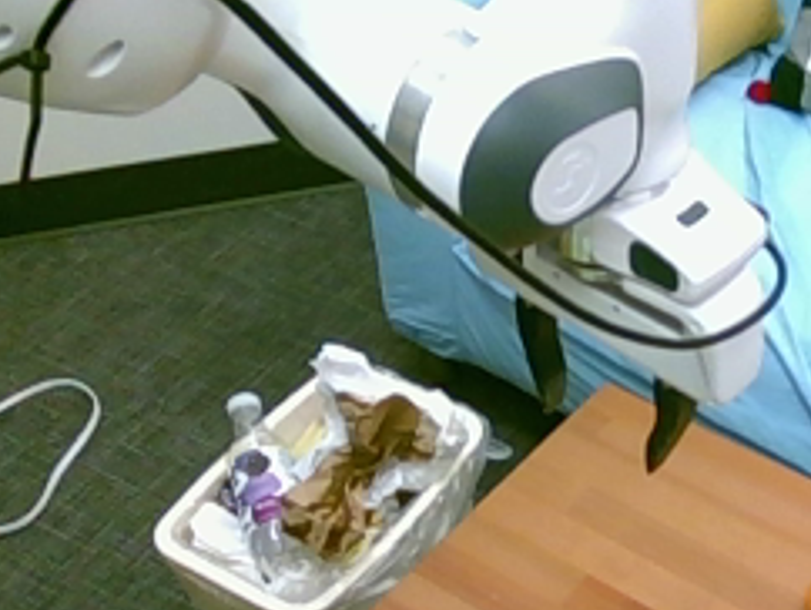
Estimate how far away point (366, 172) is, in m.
0.635
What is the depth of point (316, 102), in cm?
62.7
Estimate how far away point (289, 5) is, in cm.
41.8
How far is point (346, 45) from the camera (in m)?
0.621
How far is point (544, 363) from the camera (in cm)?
87.0
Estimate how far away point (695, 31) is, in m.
0.651
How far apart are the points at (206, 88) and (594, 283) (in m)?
0.388
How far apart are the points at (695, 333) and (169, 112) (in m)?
0.381
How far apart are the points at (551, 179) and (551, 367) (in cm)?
28.1
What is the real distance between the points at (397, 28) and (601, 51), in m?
0.096
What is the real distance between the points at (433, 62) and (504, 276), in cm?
23.1
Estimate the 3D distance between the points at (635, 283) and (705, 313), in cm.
4.4
